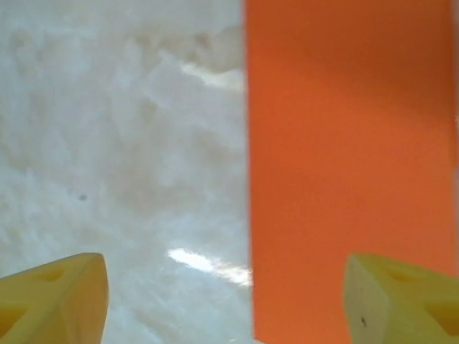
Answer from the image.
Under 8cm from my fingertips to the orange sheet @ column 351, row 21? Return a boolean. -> False
